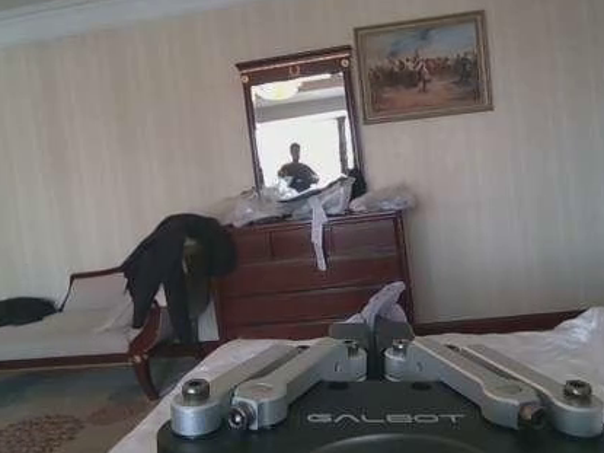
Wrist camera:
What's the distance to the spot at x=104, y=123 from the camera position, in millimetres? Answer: Estimated at 4018 mm.
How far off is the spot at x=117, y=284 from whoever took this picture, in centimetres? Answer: Estimated at 399.3 cm.
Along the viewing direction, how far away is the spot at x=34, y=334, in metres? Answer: I'd say 3.614 m.
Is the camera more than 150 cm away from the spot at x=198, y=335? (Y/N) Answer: Y
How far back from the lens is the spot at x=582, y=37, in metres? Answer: Somewhere near 3.288 m.
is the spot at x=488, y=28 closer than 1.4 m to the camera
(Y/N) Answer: N
